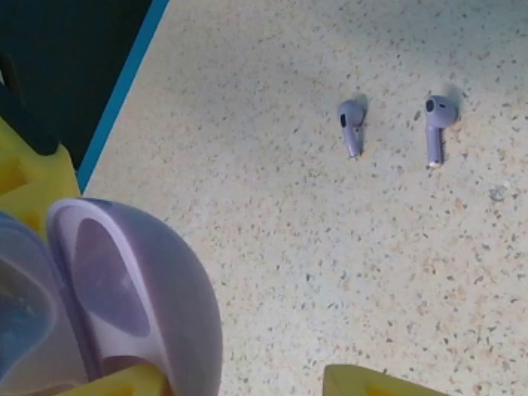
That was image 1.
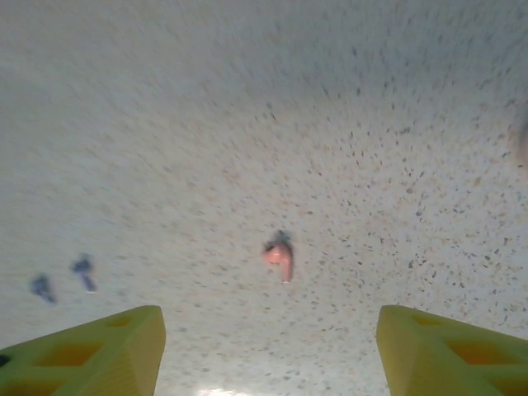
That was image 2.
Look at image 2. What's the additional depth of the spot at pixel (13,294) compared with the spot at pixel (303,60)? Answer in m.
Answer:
Something like 0.086 meters.
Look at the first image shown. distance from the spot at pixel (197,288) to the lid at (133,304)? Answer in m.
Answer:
0.009 meters or so.
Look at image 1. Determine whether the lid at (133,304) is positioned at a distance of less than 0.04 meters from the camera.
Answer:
No
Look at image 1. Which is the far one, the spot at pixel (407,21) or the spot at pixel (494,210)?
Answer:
I think the spot at pixel (407,21).
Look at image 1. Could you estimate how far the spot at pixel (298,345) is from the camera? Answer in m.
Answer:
0.319 meters.
